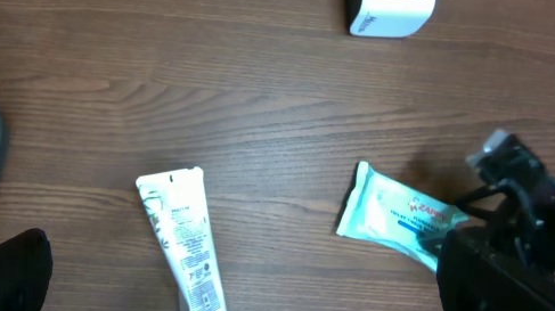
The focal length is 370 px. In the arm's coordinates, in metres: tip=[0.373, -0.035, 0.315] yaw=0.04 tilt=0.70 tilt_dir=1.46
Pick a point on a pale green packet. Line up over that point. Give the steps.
Pale green packet: at (394, 217)
Spot straight below the gripper: (201, 219)
Error right in the picture ≈ 0.217 m
Error up in the picture ≈ 0.002 m
Picture right, in the arm's axes = (cos(yaw), sin(yaw)) = (cos(0.04), sin(0.04)) = (0.999, 0.040)
Picture up, in the arm's axes = (-sin(yaw), cos(yaw)) = (-0.040, 0.999)
Move = error right × picture right + error up × picture up = 0.217 × (0.999, 0.040) + 0.002 × (-0.040, 0.999) = (0.217, 0.011) m
Target = tip + move = (0.373, -0.035) + (0.217, 0.011) = (0.590, -0.024) m
Distance to move = √(0.217² + 0.011²) = 0.217 m
Lined up before the move (within 0.02 m)? 0.217 ≥ 0.02, so no
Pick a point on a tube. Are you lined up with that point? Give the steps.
Tube: at (170, 190)
Spot straight below the gripper: (201, 219)
Error right in the picture ≈ -0.033 m
Error up in the picture ≈ 0.028 m
Picture right, in the arm's axes = (cos(yaw), sin(yaw)) = (cos(0.04), sin(0.04)) = (0.999, 0.040)
Picture up, in the arm's axes = (-sin(yaw), cos(yaw)) = (-0.040, 0.999)
Move = error right × picture right + error up × picture up = -0.033 × (0.999, 0.040) + 0.028 × (-0.040, 0.999) = (-0.034, 0.027) m
Target = tip + move = (0.373, -0.035) + (-0.034, 0.027) = (0.339, -0.008) m
Distance to move = √((-0.034)² + 0.027²) = 0.043 m
Lined up (within 0.02 m)? 0.043 ≥ 0.02, so no
